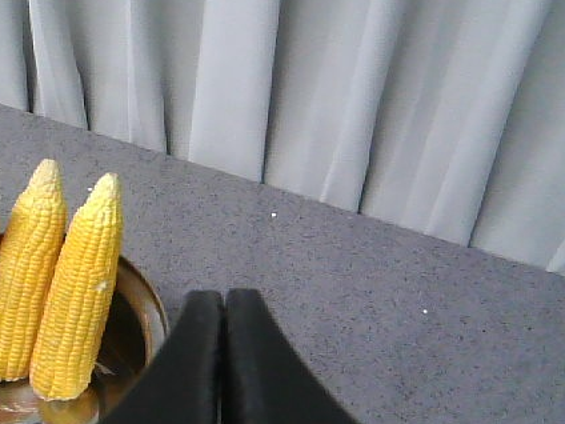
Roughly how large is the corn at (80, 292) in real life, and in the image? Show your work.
Real span: about 17.8 cm
Edges: (53, 399), (111, 174)
Span in pixels = sqrt((111 - 53)^2 + (399 - 174)^2) = 232 px
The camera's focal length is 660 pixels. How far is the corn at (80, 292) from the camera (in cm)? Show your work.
Depth = focal length * real span / span in pixels = 660 * 17.8 / 232 = 50.6 cm
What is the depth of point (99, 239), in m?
0.488
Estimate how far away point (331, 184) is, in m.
0.784
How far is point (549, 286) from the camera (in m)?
0.724
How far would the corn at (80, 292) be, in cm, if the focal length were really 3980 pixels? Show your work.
Depth = focal length * real span / span in pixels = 3980 * 17.8 / 232 = 305.4 cm
